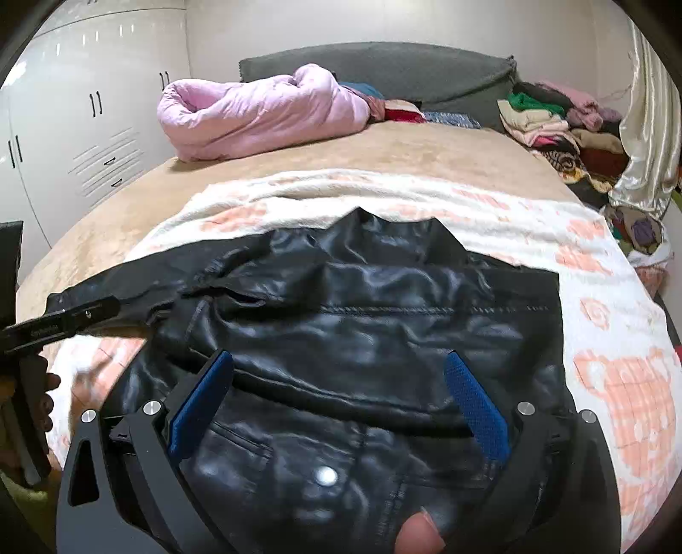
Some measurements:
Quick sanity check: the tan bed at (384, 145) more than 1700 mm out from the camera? No.
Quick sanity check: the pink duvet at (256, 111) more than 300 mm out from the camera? Yes.
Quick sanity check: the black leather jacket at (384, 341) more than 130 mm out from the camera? Yes.
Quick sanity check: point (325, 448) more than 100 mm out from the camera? Yes.
